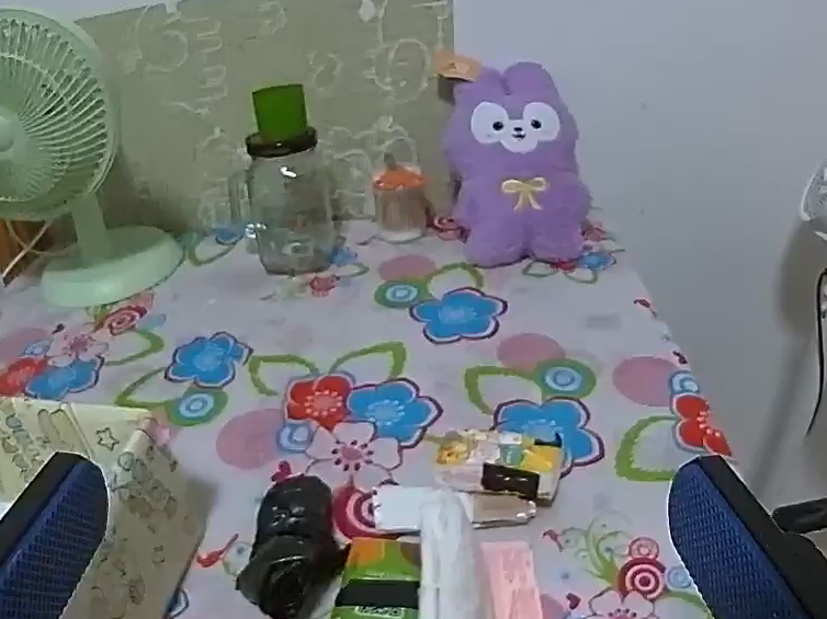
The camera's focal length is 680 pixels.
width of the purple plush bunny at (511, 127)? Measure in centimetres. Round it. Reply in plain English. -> The true width of the purple plush bunny at (511, 127) is 12 cm.
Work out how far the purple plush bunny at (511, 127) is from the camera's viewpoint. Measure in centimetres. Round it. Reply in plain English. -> From the viewpoint of this photo, the purple plush bunny at (511, 127) is 67 cm away.
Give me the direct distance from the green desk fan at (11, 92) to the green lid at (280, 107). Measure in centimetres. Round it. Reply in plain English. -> The Euclidean distance from the green desk fan at (11, 92) to the green lid at (280, 107) measures 26 cm.
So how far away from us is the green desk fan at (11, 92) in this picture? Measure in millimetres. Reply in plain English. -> The green desk fan at (11, 92) sits 528 mm from the camera.
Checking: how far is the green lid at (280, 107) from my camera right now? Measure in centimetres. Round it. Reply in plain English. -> From where the picture was taken, the green lid at (280, 107) is about 64 cm away.
